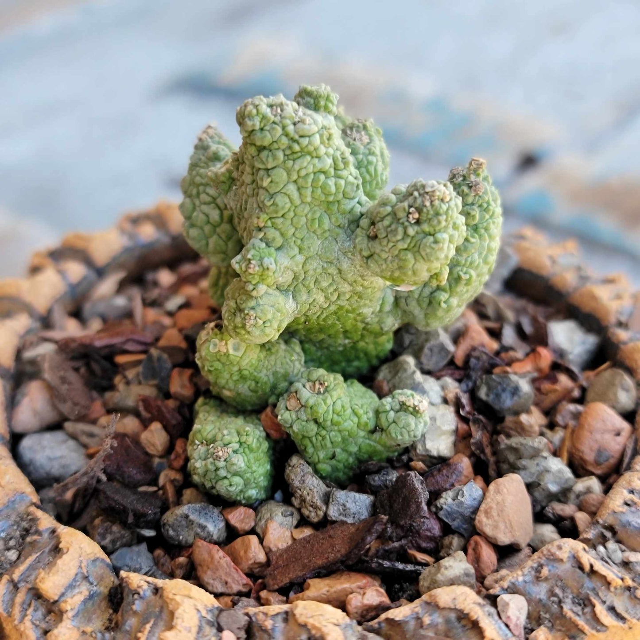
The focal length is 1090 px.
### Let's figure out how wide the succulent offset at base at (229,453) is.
0.4 inches.

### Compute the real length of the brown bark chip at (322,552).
0.7 inches.

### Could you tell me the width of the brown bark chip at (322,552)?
0.2 inches.

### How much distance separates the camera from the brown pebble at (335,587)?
5.3 inches.

